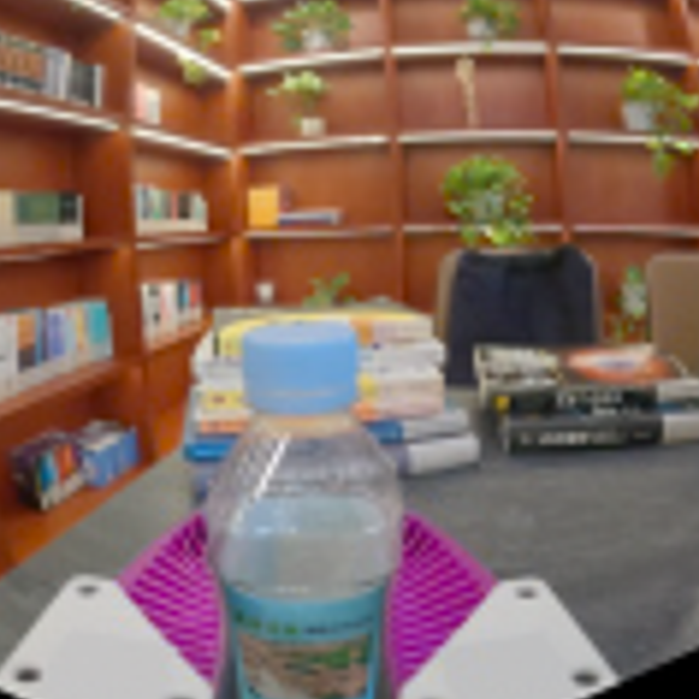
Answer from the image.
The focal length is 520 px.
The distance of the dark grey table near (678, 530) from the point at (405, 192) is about 2.37 meters.
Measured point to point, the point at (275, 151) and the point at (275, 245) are 0.50 meters apart.
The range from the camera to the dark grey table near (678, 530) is 0.26 meters.
